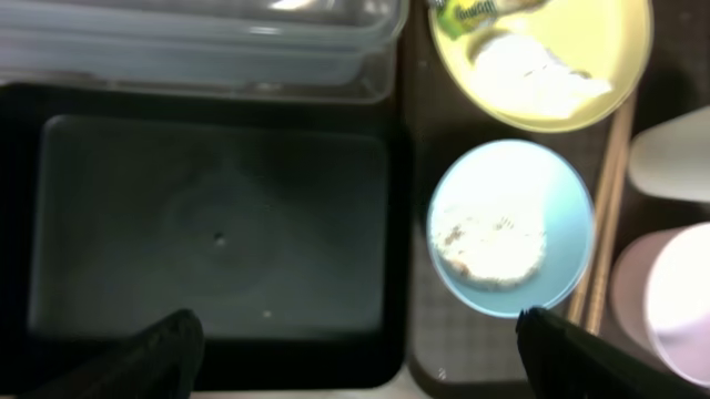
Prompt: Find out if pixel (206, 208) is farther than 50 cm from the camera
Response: No.

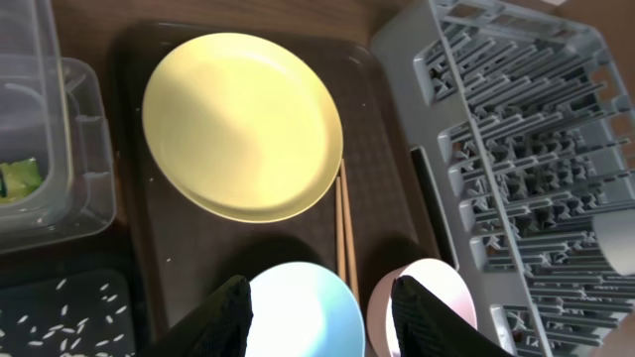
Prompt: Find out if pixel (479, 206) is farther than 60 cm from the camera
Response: No.

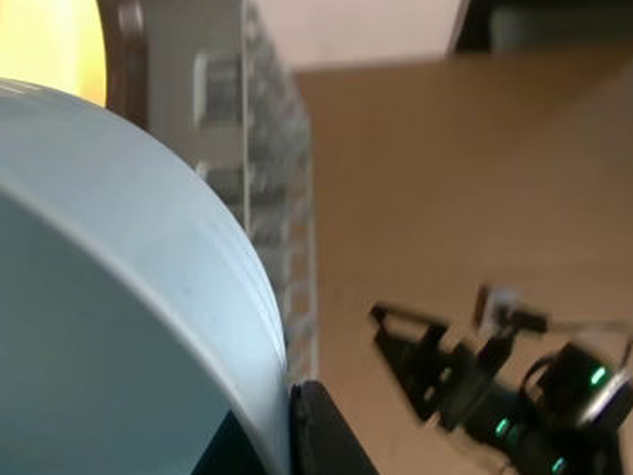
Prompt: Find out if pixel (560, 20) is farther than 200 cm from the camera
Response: No.

